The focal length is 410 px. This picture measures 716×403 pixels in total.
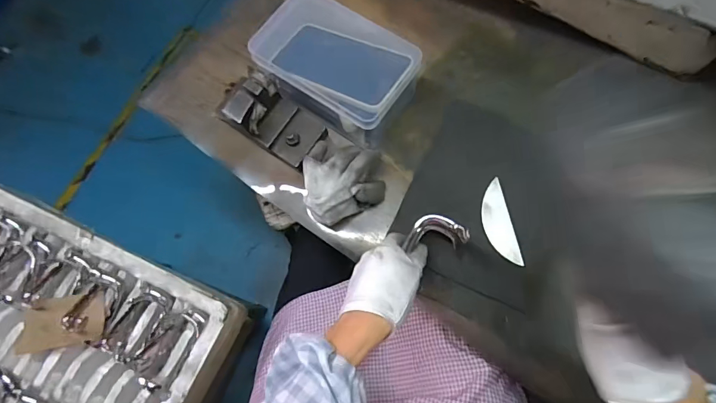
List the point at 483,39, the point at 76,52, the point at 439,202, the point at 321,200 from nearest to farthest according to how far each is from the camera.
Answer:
the point at 321,200
the point at 439,202
the point at 483,39
the point at 76,52

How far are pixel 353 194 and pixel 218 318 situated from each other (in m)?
0.28

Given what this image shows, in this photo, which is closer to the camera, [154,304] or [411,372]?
[411,372]

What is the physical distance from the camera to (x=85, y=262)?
25.06 inches

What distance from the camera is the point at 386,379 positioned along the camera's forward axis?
527 mm

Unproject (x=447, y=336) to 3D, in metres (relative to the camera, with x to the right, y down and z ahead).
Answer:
(0.113, 0.169, 0.508)

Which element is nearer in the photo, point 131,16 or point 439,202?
point 439,202

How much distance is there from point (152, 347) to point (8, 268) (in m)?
0.27

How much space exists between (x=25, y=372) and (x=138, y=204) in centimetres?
98.5

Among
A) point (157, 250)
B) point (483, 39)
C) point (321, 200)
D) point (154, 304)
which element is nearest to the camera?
point (321, 200)

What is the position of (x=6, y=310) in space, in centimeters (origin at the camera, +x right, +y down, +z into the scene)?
(-50.6, 15.8, 61.5)

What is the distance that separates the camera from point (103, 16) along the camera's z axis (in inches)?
61.70

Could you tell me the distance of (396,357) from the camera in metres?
0.53

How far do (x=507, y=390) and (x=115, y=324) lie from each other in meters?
0.55

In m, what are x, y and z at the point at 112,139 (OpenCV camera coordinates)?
(-0.838, -0.212, 1.453)

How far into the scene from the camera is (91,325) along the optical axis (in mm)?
600

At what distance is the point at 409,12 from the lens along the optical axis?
564 mm

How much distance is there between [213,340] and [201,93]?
33.0cm

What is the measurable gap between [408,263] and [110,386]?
1.509ft

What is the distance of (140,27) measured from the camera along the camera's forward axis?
158.2 centimetres

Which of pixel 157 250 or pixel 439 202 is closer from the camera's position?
pixel 439 202

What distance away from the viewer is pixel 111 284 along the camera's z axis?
63.3 centimetres

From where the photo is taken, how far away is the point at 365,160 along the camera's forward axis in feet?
1.47
